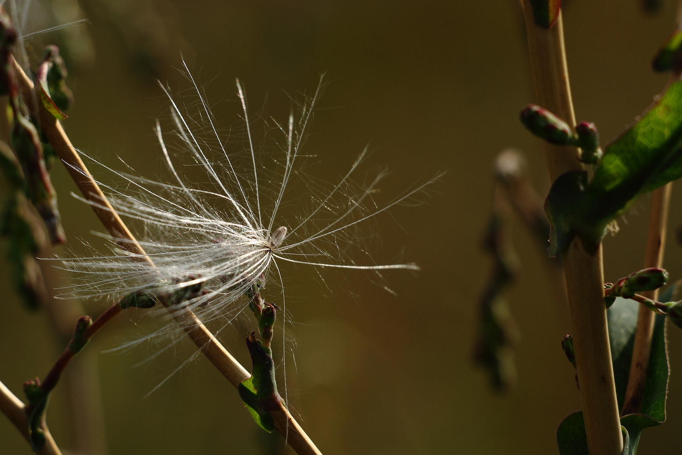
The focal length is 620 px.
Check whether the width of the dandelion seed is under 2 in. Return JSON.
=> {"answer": true}
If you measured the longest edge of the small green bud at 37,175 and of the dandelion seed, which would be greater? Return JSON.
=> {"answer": "dandelion seed"}
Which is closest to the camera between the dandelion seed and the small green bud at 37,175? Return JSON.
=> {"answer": "small green bud"}
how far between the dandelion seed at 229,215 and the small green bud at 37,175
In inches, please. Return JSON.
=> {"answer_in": 1.2}
